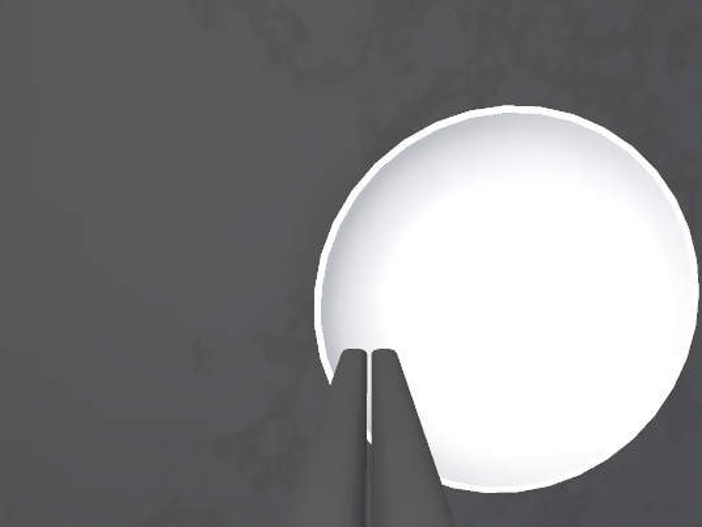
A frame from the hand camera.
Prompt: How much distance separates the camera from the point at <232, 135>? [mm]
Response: 248 mm

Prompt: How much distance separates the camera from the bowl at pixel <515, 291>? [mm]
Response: 257 mm

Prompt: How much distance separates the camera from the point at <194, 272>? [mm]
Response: 254 mm

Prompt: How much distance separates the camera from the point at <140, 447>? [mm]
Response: 263 mm

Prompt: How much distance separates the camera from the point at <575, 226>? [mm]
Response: 247 mm

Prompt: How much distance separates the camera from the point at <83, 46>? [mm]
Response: 242 mm

